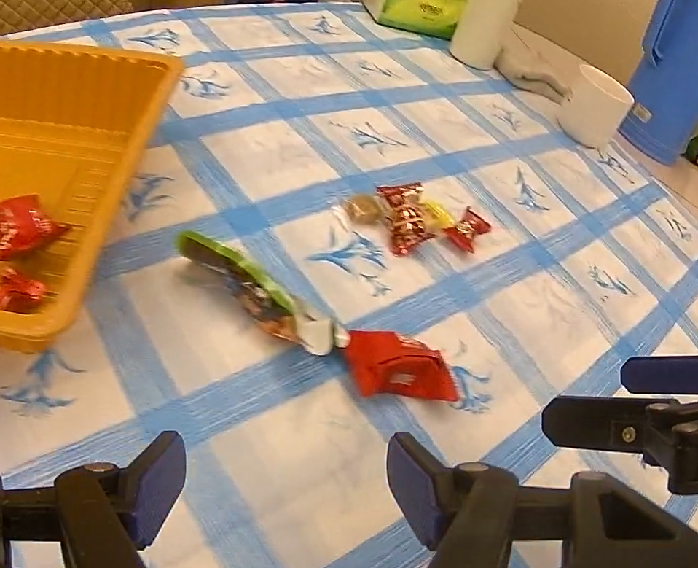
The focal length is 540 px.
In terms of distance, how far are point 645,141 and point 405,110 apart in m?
0.42

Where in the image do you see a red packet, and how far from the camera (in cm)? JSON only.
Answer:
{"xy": [21, 224], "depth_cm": 28.0}

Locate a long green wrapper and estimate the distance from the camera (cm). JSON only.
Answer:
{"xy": [254, 286], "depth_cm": 31.2}

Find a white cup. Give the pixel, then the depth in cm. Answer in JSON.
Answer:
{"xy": [597, 104], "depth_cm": 59.9}

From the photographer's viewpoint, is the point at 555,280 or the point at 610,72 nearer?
the point at 555,280

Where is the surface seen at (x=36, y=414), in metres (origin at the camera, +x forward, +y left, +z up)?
(0.245, 0.163, -0.068)

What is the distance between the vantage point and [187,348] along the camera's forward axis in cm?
30.0

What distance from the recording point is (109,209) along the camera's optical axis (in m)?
0.26

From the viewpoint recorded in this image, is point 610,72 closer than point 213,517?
No

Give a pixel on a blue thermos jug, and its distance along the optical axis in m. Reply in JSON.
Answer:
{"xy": [691, 53], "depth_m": 0.608}

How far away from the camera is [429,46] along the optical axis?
71.2cm

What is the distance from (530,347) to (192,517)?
0.26 meters

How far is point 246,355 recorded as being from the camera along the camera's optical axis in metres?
0.31

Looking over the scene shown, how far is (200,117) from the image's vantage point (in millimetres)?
450

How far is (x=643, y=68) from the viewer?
2.233ft

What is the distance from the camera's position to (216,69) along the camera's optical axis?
0.51m

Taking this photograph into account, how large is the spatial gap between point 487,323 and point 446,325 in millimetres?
35

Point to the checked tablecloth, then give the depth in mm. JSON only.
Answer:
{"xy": [272, 126], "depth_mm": 467}

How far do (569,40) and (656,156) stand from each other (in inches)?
32.19

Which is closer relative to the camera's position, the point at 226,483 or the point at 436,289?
the point at 226,483

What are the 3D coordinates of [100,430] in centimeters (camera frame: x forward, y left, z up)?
(25.2, 12.7, -7.5)

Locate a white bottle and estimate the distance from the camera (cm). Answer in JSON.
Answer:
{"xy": [491, 6], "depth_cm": 64.0}

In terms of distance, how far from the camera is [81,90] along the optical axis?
1.251 ft
